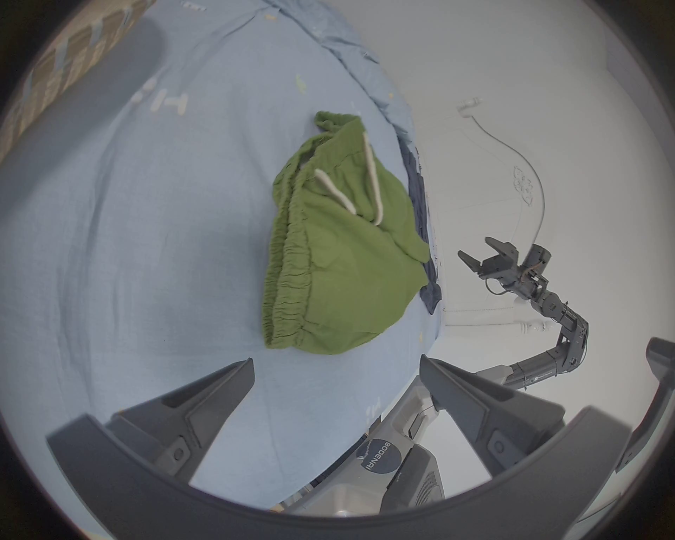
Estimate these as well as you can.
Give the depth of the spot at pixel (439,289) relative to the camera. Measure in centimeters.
It's about 65.9 cm away.
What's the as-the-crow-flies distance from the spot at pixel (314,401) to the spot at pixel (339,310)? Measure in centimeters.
I'd say 10.5 cm.
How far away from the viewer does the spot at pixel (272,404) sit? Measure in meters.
0.133 m or so.
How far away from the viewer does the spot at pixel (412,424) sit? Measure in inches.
Around 13.5 in.
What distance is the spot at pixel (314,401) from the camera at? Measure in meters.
Looks like 0.169 m.
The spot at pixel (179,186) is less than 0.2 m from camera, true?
yes
